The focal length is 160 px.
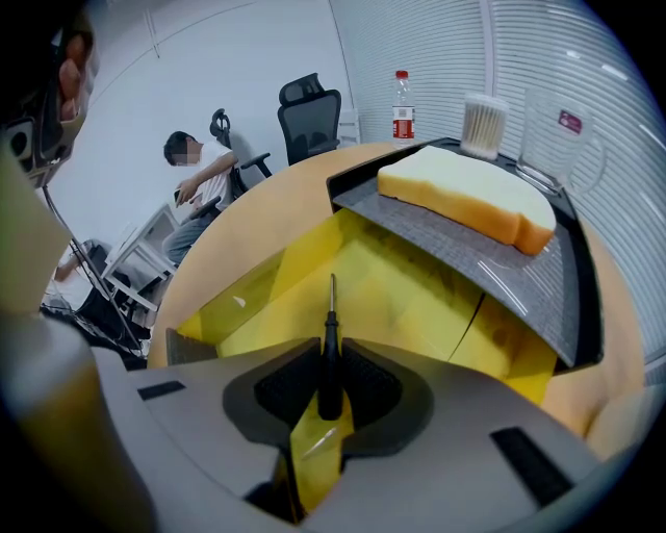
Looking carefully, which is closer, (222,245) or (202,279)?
(202,279)

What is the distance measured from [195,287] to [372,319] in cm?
24.6

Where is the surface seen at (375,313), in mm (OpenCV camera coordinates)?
(33, 43, 121)

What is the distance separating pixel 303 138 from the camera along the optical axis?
3.144 feet

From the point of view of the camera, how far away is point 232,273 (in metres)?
0.189

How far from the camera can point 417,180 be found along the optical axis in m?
0.094

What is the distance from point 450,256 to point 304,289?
0.400 feet

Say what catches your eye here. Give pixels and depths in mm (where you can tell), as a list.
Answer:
- slim screwdriver (330, 345)
- open yellow see-through container (416, 303)
- black tray (458, 245): 76 mm
- bottle (403, 105)

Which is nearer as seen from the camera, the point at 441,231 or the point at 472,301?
the point at 441,231

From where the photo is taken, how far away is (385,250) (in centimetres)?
15.8

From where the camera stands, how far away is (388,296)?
128 millimetres

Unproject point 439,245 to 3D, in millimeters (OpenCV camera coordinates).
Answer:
(60, -9, 79)

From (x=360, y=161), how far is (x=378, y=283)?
35.8 centimetres

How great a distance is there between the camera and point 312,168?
0.394 m

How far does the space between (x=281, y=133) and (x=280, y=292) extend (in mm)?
1542

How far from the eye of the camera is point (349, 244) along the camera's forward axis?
0.169 m

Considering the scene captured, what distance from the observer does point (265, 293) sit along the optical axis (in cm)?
13.5
